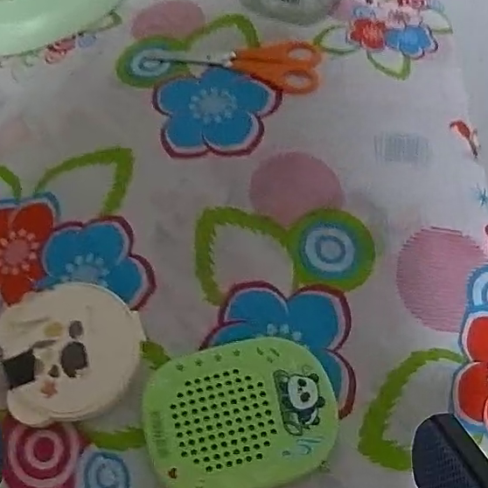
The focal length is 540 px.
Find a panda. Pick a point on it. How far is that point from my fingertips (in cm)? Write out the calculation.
Where the fingertips would meet: at (211, 419), depth ≈ 12.9 cm
Panda: at (242, 419), depth ≈ 24.4 cm
Forward = object depth − fingertip depth = 24.4 − 12.9 = 11.5 cm
Right of the fingertips ≈ 1.5 cm
Down from the fingertips ≈ 3.3 cm
Total distance = √(forward² + right² + down²) = √(11.5² + 1.5² + 3.3²) = 12.1 cm
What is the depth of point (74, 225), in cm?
31.0
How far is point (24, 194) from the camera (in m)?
0.323
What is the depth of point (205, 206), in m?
0.308
